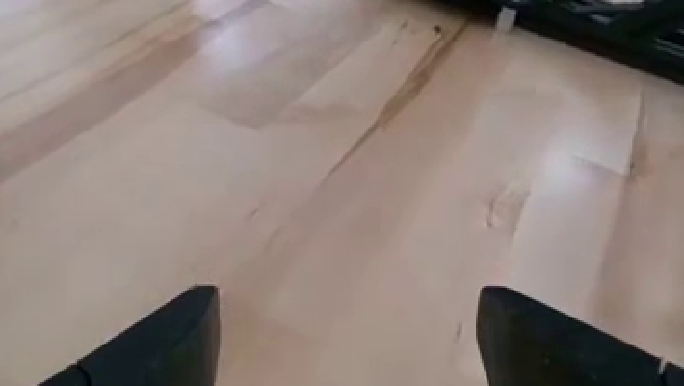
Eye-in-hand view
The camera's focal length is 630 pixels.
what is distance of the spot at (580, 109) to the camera Close to 424 mm.
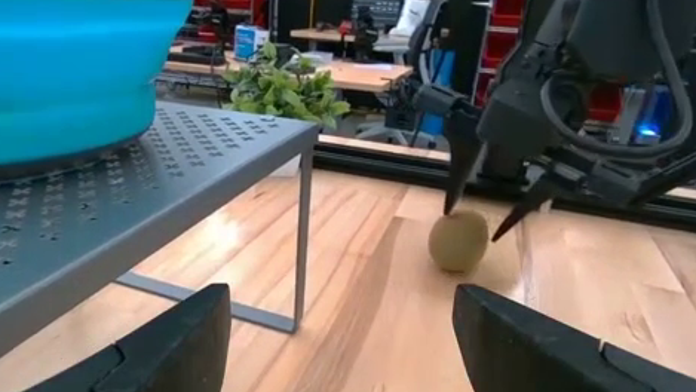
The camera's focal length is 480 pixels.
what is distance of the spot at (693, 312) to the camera Close to 427 mm.
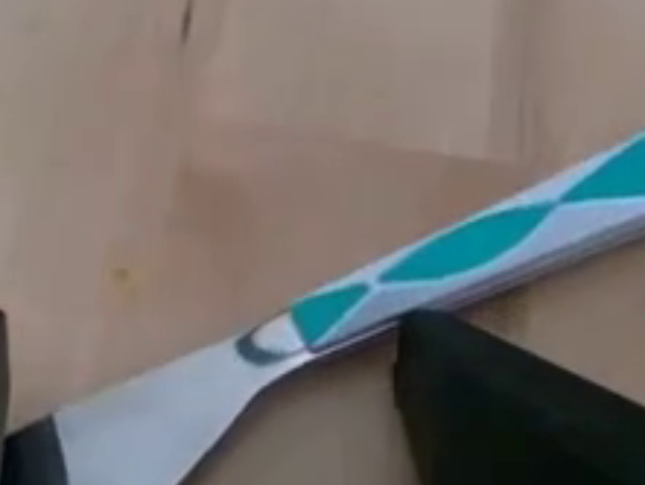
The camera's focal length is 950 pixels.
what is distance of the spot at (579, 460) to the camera Close to 78 mm.
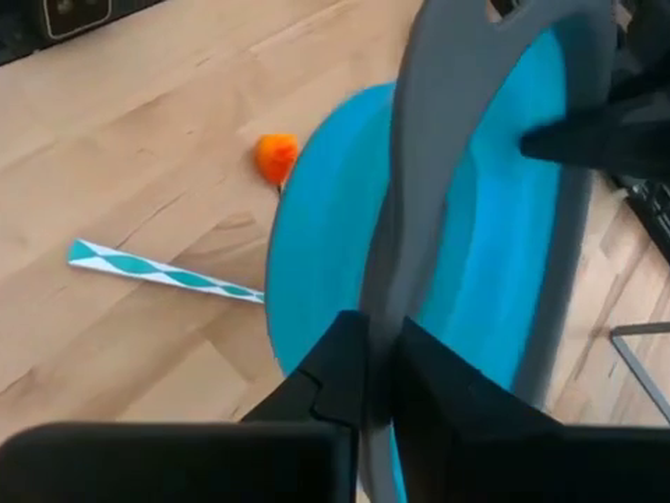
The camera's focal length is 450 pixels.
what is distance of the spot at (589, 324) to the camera Close to 475 mm.
